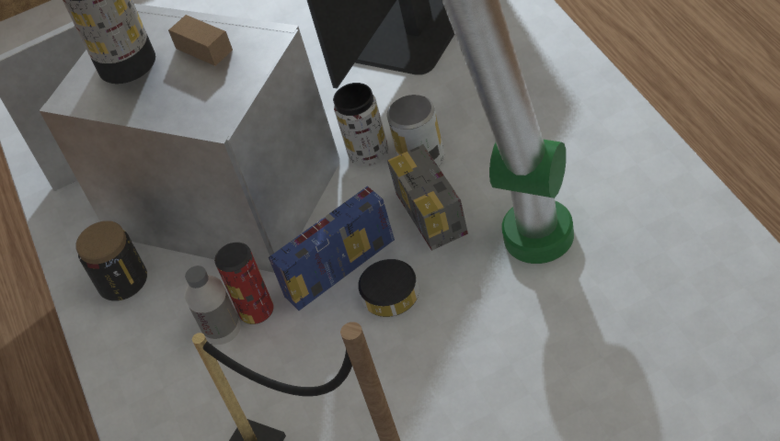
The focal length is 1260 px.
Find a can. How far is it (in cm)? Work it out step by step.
Position in the image: (388, 288)
Endpoints: (361, 297), (416, 278)
Apparent size = √((416 - 361)² + (297 - 278)²) = 58 px
Actual size ≈ 8.3 cm
Distance = focal length × actual size / apparent size = 1260 × 8.3 / 58 = 180.3 cm
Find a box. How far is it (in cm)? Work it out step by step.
Position in the image: (200, 39)
Endpoints: (171, 27), (229, 52)
Apparent size = √((229 - 171)² + (52 - 27)²) = 63 px
Actual size ≈ 9.2 cm
Distance = focal length × actual size / apparent size = 1260 × 9.2 / 63 = 184.0 cm
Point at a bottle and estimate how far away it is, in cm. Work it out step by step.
Position in the image: (211, 306)
Endpoints: (192, 313), (227, 295)
Apparent size = √((227 - 192)² + (313 - 295)²) = 39 px
Actual size ≈ 5.5 cm
Distance = focal length × actual size / apparent size = 1260 × 5.5 / 39 = 177.7 cm
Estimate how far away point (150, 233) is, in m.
1.97
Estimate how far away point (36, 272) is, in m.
3.08
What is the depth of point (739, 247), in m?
1.78
